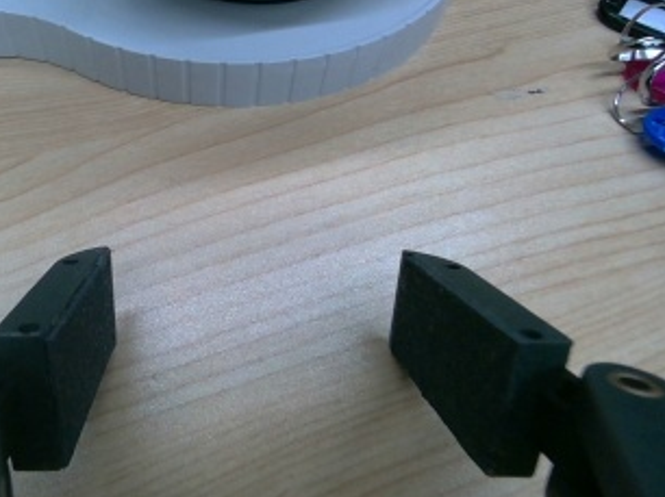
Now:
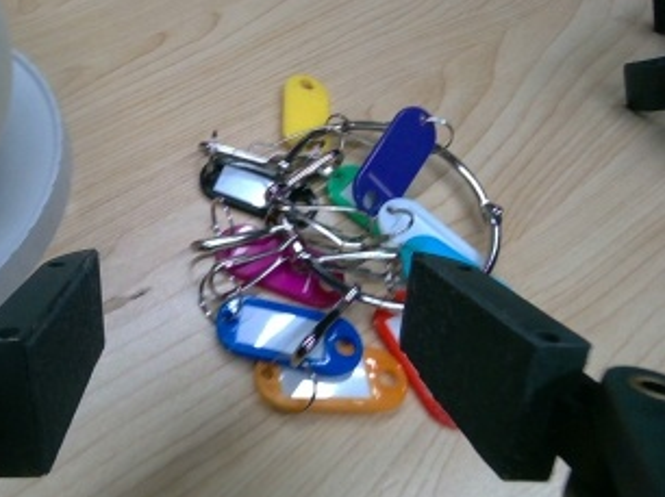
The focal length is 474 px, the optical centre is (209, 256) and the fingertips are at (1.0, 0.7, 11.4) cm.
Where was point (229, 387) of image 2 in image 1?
[656, 190]
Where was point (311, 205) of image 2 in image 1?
out of view
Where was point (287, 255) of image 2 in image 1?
out of view
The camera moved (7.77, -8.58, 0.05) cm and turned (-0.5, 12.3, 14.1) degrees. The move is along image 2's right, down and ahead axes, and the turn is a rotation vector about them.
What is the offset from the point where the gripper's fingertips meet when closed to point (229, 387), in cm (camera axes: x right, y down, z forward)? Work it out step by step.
Match in image 1: (656, 190)
Lens distortion: small
Corrected for the turn = (656, 190) rotated by (0.5, -12.3, -14.1) degrees = (471, 116)
Parallax in y = 116 - 387 = -271 px
Pixels from centre = 116 - 256 = -140 px
Depth = (focal length × move down - pixels from centre × move ahead) / parallax = (474 × (-8.58) - (-140) × 0.05) / (-271) = (-4066.92 - (-7)) / (-271) = -4059.92 / (-271) = 15.0 cm
Right of the camera = (x - centre x) × depth / focal length = (229 - 209) × 15.0 / 474 = 0.6 cm
Down from the camera = (y - centre y) × depth / focal length = (387 - 256) × 15.0 / 474 = 4.1 cm
Offset = (right, down, depth) - fingertips = (0.6, 4.1, 15.0) - (1.0, 0.7, 11.4) = (-0.4, 3.4, 3.6) cm
Between the fingers? no
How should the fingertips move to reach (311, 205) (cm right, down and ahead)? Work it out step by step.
Match in image 1: out of view, so can't triangulate
Depth ≈ 18.4 cm
Right of the camera = (x - centre x) × depth / focal length = (311 - 209) × 18.4 / 474 = 4.0 cm
Down from the camera = (y - centre y) × depth / focal length = (205 - 256) × 18.4 / 474 = -2.0 cm
Offset = (right, down, depth) - fingertips = (4.0, -2.0, 18.4) - (1.0, 0.7, 11.4) = (3.0, -2.7, 7.0) cm
Between the fingers? no
